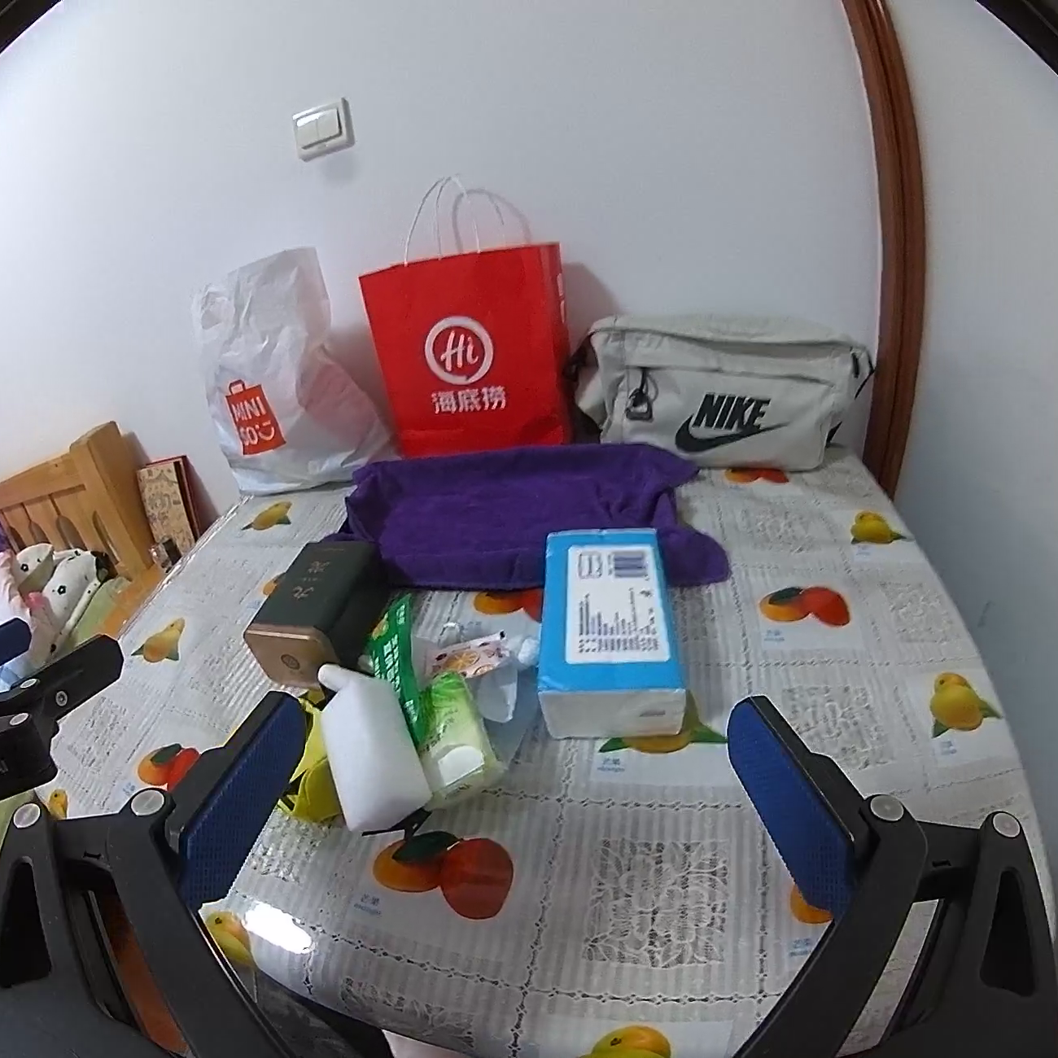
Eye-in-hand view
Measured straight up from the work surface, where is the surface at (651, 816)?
0.0 centimeters
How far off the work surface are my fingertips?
18.4 centimeters
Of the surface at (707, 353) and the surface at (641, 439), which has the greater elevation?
the surface at (707, 353)
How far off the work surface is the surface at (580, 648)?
5.8 centimeters
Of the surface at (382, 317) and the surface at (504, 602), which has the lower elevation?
the surface at (504, 602)
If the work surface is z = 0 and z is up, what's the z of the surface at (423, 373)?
13.0 centimeters
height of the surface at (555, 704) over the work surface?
4.3 centimeters
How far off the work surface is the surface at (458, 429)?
5.0 centimeters
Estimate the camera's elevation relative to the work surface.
29.0 centimeters
